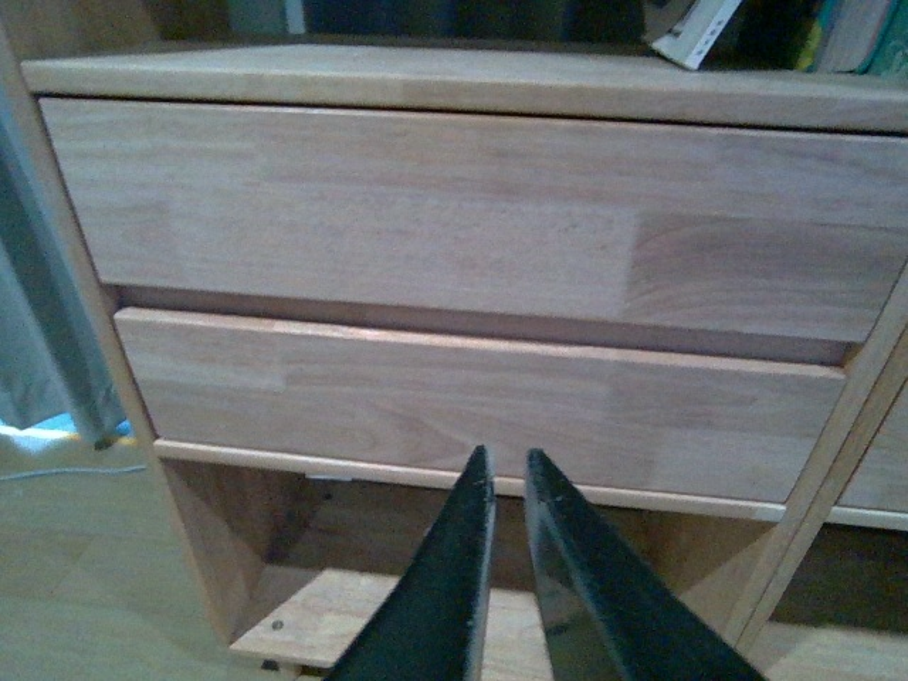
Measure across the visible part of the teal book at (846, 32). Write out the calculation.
Actual size ~ 3.2 cm
Edge pixels: (831, 26), (876, 43)
Size in pixels = sqrt((876 - 831)**2 + (43 - 26)**2) = 48 px
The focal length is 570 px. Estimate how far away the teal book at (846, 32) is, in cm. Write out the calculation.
Depth = focal length * actual size / size in pixels = 570 * 3.2 / 48 = 38.0 cm
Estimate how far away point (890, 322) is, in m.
0.368
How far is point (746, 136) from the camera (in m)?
0.318
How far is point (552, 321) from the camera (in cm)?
40.8
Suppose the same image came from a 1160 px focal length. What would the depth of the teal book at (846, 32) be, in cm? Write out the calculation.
Depth = focal length * actual size / size in pixels = 1160 * 3.2 / 48 = 77.3 cm
